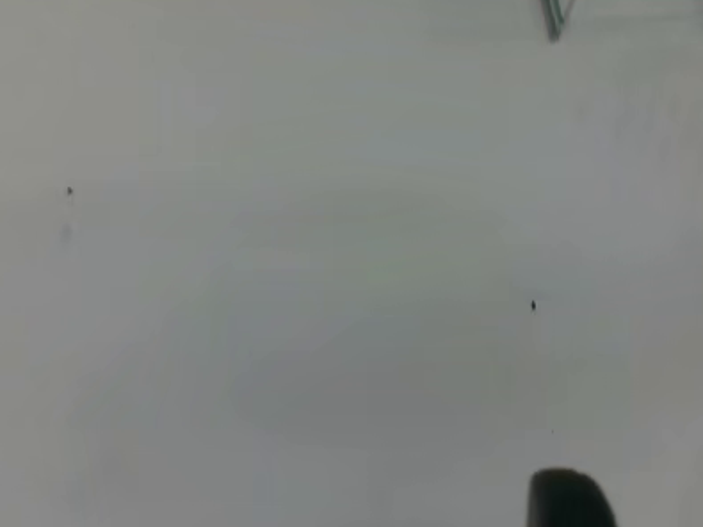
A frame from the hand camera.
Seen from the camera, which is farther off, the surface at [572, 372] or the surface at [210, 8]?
The surface at [210, 8].
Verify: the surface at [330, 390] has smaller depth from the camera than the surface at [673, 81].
Yes.
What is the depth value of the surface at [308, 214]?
49.5 cm.
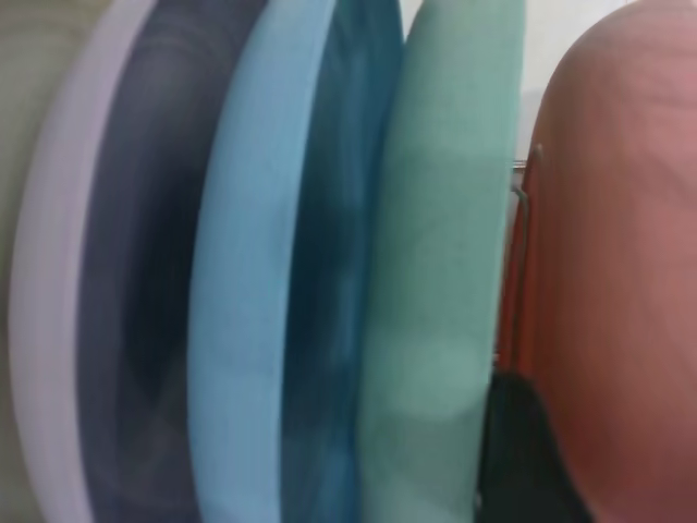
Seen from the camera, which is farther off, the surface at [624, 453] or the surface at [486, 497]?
The surface at [624, 453].
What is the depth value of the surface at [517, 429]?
10.3 cm.
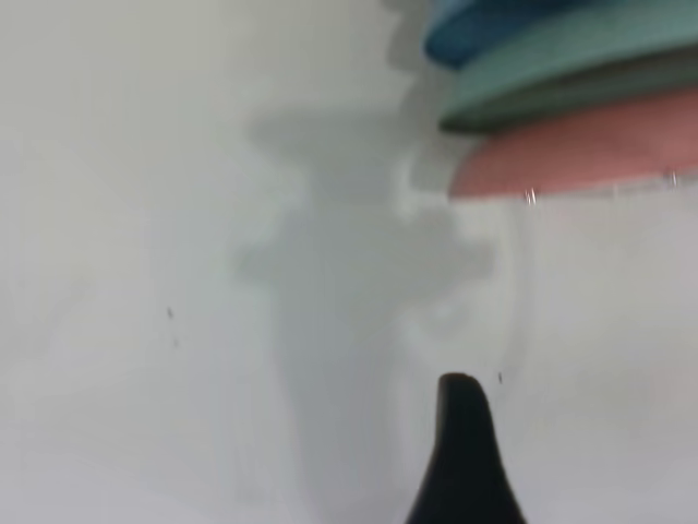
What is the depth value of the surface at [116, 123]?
42.1 cm.
